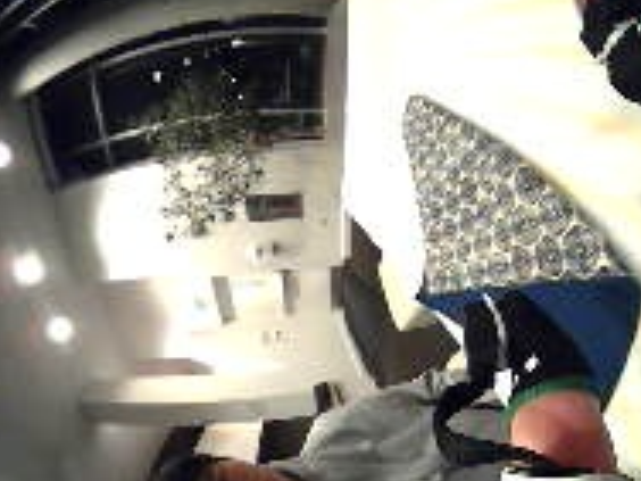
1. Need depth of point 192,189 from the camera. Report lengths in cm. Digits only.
249.2
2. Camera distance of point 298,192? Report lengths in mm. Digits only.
3907
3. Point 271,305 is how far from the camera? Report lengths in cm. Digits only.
437.9
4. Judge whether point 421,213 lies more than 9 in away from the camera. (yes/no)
Yes.
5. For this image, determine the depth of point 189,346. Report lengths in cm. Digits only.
419.9
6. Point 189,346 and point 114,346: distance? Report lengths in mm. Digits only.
1433
